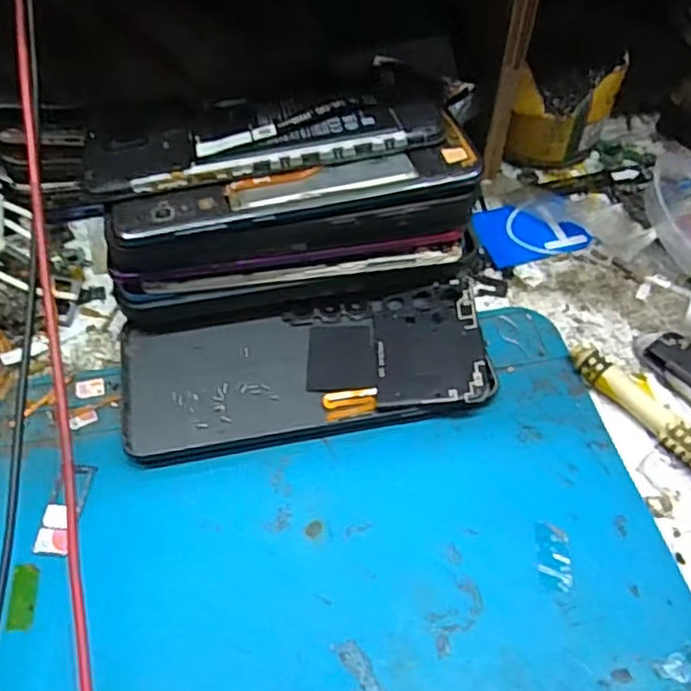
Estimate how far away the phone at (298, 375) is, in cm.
30.0
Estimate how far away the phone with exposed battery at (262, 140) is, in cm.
29.6
